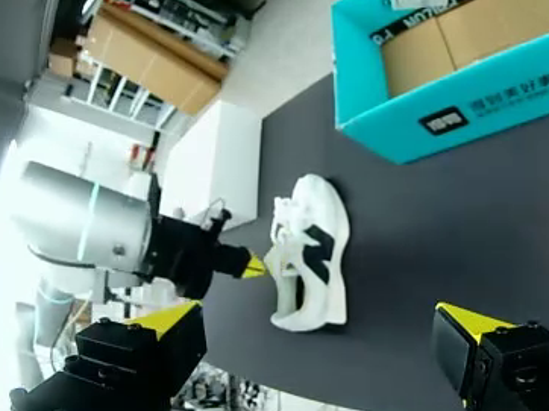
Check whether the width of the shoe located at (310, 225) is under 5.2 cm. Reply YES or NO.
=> NO
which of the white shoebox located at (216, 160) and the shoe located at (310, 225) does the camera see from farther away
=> The white shoebox is more distant.
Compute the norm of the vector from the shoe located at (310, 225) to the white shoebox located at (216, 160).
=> roughly 13.1 in
